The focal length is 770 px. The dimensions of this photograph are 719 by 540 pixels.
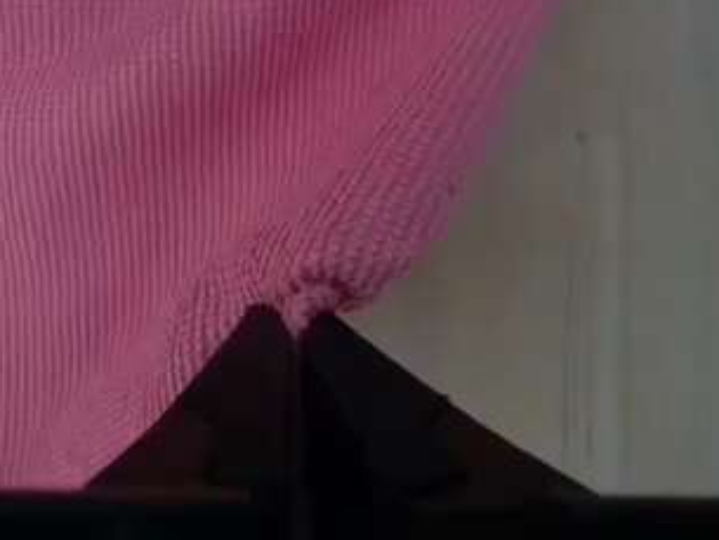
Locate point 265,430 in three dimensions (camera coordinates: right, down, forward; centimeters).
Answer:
(-0.9, 1.5, 7.0)

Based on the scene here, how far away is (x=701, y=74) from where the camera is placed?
0.536 ft

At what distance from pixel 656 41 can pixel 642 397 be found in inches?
2.89

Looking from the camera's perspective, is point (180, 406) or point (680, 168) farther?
point (680, 168)

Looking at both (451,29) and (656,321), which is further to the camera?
(656,321)

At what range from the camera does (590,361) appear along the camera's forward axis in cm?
17.2

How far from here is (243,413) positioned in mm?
73

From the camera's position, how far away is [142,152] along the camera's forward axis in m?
0.14

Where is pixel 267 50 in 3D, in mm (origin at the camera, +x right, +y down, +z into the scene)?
(-17, -41, 141)

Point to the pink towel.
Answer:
(309, 288)

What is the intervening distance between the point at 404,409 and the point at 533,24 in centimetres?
9.3

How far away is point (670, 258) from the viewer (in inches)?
6.68

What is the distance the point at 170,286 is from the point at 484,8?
78 millimetres

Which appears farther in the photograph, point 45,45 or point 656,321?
point 656,321

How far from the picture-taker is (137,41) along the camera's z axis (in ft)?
0.46

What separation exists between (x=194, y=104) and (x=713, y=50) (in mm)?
104

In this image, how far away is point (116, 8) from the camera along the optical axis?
0.466 feet

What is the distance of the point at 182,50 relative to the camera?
14.0cm
